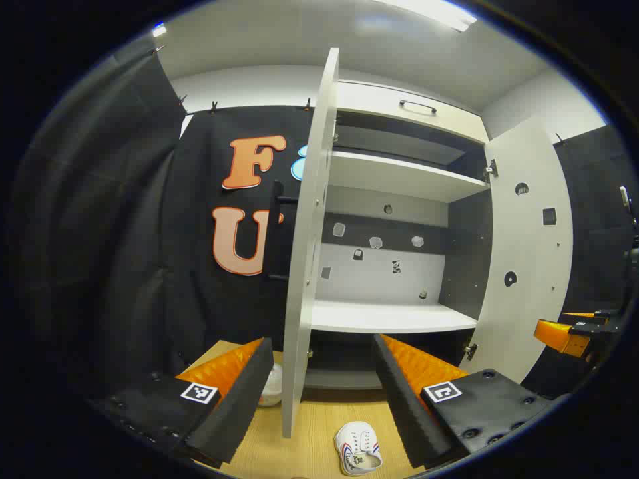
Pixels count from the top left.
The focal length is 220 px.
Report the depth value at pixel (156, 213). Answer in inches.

About 29.6 inches.

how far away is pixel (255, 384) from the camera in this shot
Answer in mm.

Roughly 94 millimeters from the viewpoint.

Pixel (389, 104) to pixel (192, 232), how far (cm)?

Estimated: 97.2 centimeters.

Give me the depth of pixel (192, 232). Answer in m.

It's about 0.867 meters away.

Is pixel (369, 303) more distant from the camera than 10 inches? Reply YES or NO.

YES

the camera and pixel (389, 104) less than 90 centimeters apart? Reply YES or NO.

YES

